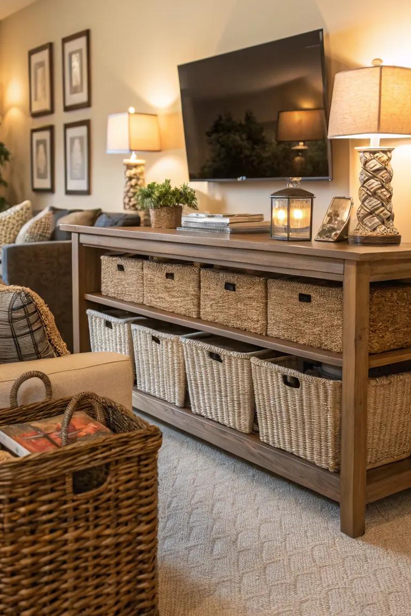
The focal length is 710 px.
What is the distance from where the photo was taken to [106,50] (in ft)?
15.0

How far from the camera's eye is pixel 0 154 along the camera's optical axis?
5.86 metres

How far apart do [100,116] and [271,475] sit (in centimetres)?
297

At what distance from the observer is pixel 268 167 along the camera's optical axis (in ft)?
10.5

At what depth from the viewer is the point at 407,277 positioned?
2.29m

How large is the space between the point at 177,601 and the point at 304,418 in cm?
75

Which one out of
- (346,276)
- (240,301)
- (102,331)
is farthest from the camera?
(102,331)

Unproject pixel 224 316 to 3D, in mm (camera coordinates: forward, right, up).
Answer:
(2735, 74, -33)

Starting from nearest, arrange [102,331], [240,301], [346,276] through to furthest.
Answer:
[346,276] < [240,301] < [102,331]

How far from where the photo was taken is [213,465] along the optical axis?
8.91 feet

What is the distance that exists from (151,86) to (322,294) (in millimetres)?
2341

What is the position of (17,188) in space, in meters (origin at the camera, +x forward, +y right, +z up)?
(6.13, -1.64, 1.04)

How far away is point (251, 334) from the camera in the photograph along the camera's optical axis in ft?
8.52

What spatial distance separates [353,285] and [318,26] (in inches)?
55.3

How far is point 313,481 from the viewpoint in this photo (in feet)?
7.69

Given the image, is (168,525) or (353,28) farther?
(353,28)

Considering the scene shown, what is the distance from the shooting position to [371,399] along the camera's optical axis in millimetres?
2270

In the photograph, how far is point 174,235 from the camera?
9.14 ft

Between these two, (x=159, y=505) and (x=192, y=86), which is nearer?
(x=159, y=505)

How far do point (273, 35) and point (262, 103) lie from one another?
325 mm

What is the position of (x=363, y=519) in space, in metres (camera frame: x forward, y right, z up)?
(2.18, 0.47, -0.64)

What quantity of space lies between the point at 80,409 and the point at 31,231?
9.57 ft

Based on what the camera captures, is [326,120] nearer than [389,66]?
No
